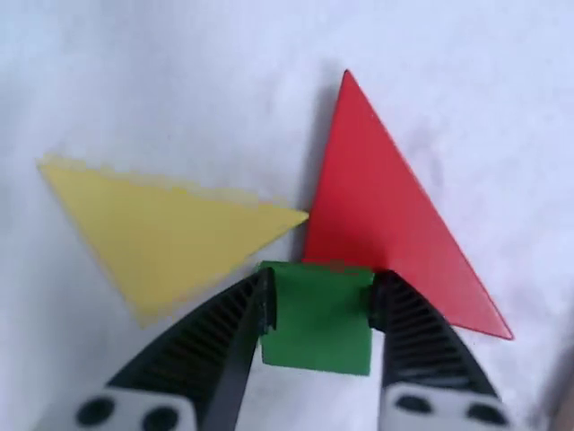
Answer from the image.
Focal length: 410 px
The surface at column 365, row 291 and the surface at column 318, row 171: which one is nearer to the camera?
The surface at column 365, row 291, it seems.
